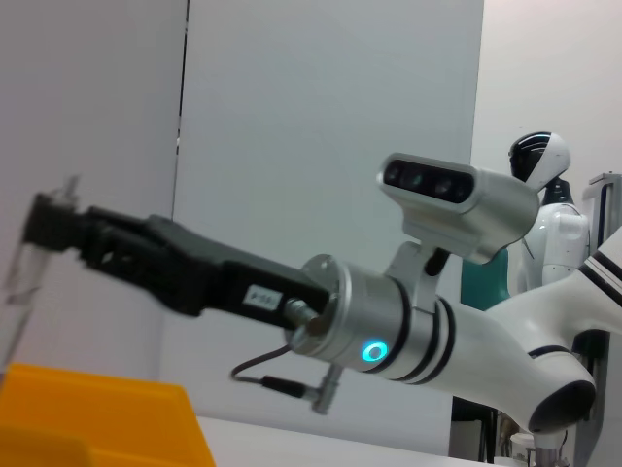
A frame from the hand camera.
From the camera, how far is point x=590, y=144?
2335 mm

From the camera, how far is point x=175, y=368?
826 mm

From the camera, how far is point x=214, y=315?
816 mm

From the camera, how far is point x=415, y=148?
760 mm

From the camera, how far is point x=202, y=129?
824 mm

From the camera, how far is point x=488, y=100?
2426 mm

